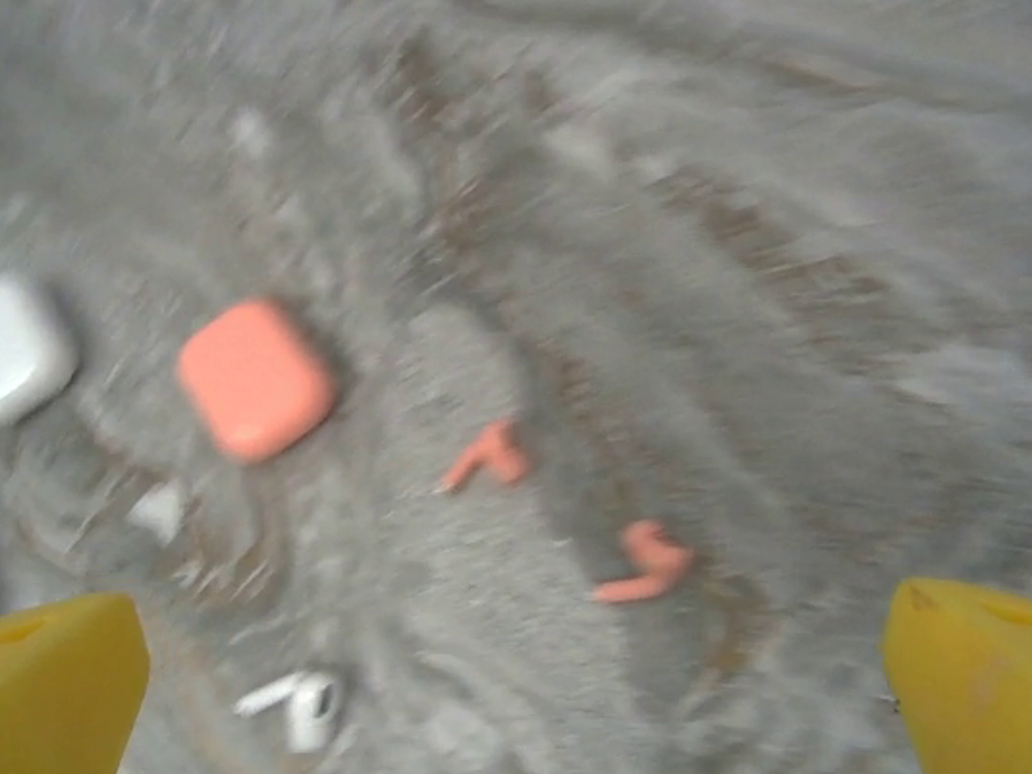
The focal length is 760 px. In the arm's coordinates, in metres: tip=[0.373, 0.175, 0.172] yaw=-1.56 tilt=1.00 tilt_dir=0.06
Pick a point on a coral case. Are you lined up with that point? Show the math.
Coral case: at (257, 379)
Going straight down, the gripper lands at: (561, 716)
Error right in the picture ~ -0.103 m
Error up in the picture ~ 0.107 m
Picture right, in the arm's axes = (cos(yaw), sin(yaw)) = (cos(-1.56), sin(-1.56)) = (0.011, -1.000)
Picture up, in the arm's axes = (-sin(yaw), cos(yaw)) = (1.000, 0.011)
Move = error right * picture right + error up * picture up = -0.103 * (0.011, -1.000) + 0.107 * (1.000, 0.011) = (0.106, 0.104) m
Target = tip + move = (0.373, 0.175) + (0.106, 0.104) = (0.479, 0.279) m
Length of the move = sqrt(0.106**2 + 0.104**2) = 0.148 m
Lined up (within 0.02 m)? 0.148 >= 0.02, so no
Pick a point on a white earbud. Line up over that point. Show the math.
White earbud: at (296, 709)
Going straight down, the gripper lands at: (561, 716)
Error right in the picture ~ -0.080 m
Error up in the picture ~ 0.003 m
Picture right, in the arm's axes = (cos(yaw), sin(yaw)) = (cos(-1.56), sin(-1.56)) = (0.011, -1.000)
Picture up, in the arm's axes = (-sin(yaw), cos(yaw)) = (1.000, 0.011)
Move = error right * picture right + error up * picture up = -0.080 * (0.011, -1.000) + 0.003 * (1.000, 0.011) = (0.002, 0.080) m
Target = tip + move = (0.373, 0.175) + (0.002, 0.080) = (0.375, 0.255) m
Length of the move = sqrt(0.002**2 + 0.080**2) = 0.080 m
Lined up to begin with (within 0.02 m)? 0.080 >= 0.02, so no
